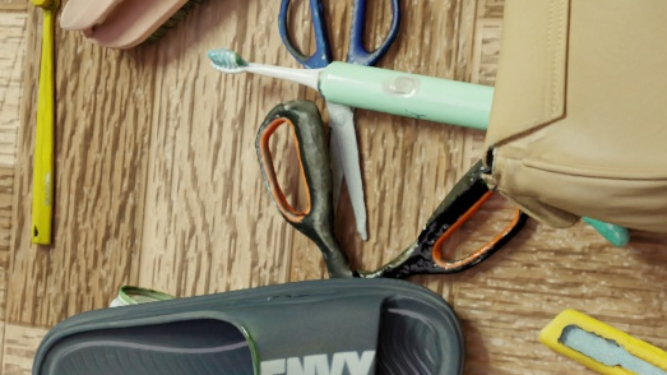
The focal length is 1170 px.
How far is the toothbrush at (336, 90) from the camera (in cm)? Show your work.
Edge pixels: (209, 60), (491, 108)
Actual span across the line of sight ≈ 17.2 cm
Apparent span = √((491 - 209)² + (108 - 60)²) = 286 px
Depth = focal length × actual span / apparent span = 1170 × 17.2 / 286 = 70.4 cm
